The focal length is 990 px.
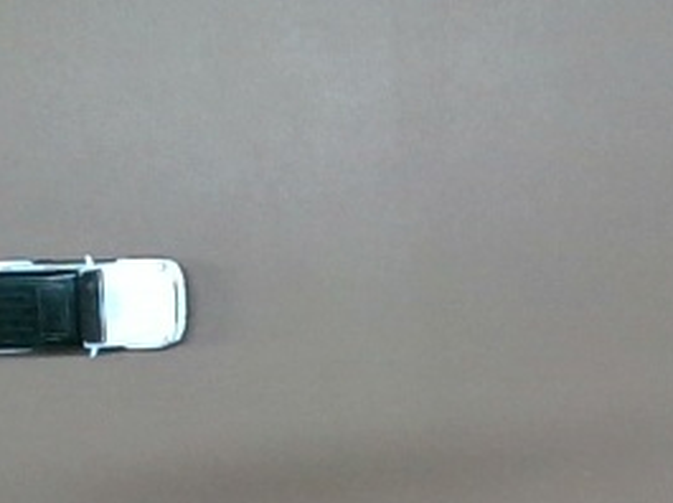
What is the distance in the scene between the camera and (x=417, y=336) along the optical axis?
0.582 metres

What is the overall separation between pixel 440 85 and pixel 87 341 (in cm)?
24.9

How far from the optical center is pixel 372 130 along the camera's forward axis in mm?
582

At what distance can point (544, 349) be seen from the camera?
582 mm

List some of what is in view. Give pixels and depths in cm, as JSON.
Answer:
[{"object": "jeep", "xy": [64, 308], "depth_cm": 54.8}]

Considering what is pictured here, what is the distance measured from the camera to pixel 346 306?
582mm

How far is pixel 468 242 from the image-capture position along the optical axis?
582mm

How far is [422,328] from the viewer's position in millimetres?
582

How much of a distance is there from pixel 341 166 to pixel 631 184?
17.0 centimetres

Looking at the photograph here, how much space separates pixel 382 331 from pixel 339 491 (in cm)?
10.0

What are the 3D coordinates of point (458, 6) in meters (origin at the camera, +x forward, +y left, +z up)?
(0.581, -0.070, 0.139)

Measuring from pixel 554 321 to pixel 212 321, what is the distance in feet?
0.666

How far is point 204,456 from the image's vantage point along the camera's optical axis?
583mm

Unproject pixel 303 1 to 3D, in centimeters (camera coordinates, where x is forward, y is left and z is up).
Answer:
(58.1, 1.9, 14.2)

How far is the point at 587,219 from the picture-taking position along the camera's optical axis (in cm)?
58.2
